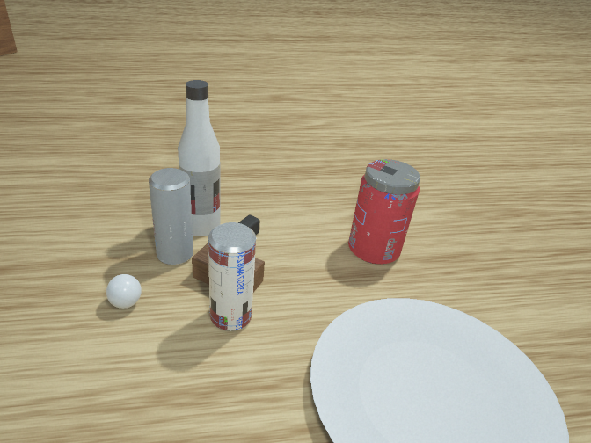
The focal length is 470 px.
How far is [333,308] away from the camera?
0.62 m

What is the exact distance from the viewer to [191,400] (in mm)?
492

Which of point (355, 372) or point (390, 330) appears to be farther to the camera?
point (390, 330)

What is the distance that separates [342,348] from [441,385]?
0.12 m

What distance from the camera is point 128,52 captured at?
4.584 ft

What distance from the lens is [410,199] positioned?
2.086ft

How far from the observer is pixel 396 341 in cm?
58.2

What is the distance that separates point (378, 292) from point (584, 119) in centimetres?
93.1

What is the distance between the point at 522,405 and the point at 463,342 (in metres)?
0.09

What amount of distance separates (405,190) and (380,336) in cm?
19.2

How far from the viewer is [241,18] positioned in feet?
6.00

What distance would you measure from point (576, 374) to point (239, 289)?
412 millimetres

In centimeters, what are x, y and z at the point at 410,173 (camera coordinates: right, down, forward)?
(15.6, -6.5, 64.9)

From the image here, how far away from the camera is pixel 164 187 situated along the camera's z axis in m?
0.58

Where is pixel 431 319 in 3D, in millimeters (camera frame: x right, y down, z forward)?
(171, 124, 605)

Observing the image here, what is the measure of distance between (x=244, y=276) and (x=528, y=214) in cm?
57.7

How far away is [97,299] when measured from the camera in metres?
0.59

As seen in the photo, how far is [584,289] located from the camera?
0.70 m

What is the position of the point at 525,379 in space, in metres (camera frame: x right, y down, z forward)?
(0.257, 0.177, 0.543)
